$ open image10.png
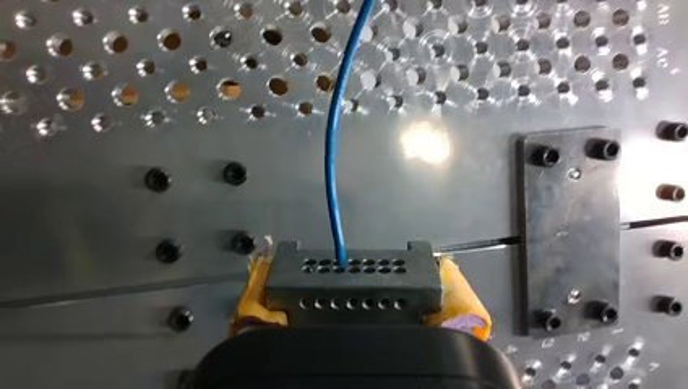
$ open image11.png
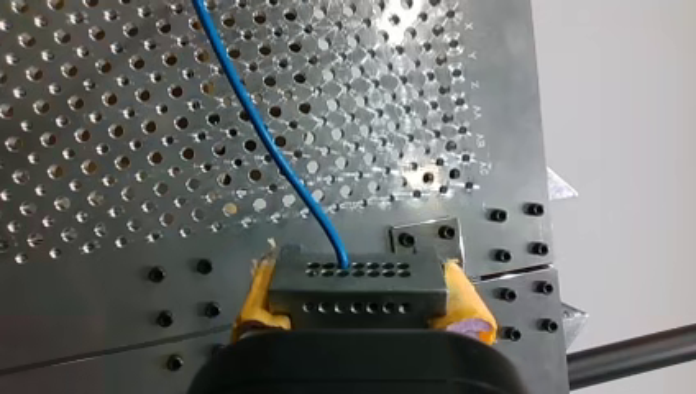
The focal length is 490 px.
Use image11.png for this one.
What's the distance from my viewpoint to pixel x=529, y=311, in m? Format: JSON {"result_m": 0.377}
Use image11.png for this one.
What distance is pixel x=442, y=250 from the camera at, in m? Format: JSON {"result_m": 0.354}
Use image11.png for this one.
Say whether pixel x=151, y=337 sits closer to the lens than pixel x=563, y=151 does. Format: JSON {"result": true}
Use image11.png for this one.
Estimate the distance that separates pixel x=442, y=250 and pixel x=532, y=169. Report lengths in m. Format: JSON {"result_m": 0.091}
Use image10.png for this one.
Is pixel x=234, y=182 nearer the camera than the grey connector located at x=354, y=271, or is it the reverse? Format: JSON {"result": "grey connector located at x=354, y=271"}
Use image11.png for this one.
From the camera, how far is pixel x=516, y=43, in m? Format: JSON {"result_m": 0.355}
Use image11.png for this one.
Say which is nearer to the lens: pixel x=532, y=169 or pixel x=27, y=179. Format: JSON {"result": "pixel x=27, y=179"}
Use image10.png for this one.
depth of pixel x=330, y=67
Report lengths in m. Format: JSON {"result_m": 0.206}
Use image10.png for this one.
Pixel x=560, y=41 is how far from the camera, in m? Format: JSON {"result_m": 0.223}
